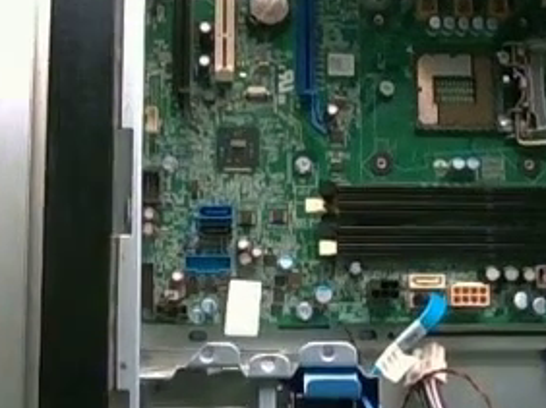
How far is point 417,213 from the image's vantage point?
372 mm

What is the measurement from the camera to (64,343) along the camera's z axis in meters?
0.208

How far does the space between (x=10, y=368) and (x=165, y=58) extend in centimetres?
17.3

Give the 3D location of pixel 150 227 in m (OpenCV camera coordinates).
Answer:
(-0.058, 0.011, 0.364)

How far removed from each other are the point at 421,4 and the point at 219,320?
0.187 metres

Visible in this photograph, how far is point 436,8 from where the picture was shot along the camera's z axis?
394 millimetres

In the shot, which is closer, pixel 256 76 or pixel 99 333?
pixel 99 333

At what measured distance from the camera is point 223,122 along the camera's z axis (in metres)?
0.384

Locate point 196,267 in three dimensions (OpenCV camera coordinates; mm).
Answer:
(-36, 31, 365)

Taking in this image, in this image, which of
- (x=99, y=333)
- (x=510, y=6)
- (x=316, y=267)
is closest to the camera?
(x=99, y=333)

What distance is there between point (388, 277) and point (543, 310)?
0.075 meters

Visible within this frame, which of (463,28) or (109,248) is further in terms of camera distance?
(463,28)

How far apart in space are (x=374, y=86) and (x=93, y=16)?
19.4 centimetres

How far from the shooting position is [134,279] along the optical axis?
0.219 metres

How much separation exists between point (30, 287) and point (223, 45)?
0.155m

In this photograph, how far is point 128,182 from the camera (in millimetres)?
225

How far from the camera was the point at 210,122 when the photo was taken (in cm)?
38.3

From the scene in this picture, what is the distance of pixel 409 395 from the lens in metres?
0.364

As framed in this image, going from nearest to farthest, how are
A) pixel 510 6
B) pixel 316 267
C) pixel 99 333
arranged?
pixel 99 333 → pixel 316 267 → pixel 510 6

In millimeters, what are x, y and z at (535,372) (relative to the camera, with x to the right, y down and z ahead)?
(131, 84, 376)

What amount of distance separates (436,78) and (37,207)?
0.698 feet

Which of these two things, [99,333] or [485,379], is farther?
[485,379]

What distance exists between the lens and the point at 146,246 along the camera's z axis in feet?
1.213
